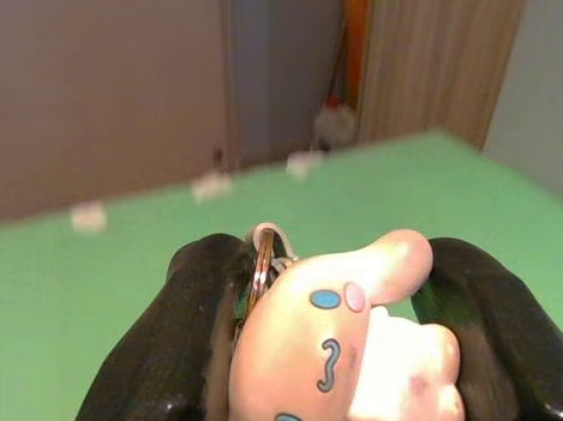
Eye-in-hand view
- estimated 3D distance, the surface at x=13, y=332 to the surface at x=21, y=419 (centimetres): 9
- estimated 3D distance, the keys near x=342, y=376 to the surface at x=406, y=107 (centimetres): 97
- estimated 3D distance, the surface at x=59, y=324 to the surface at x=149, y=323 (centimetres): 40
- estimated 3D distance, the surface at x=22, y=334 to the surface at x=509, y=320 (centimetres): 43
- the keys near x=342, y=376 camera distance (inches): 3
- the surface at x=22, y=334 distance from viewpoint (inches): 16
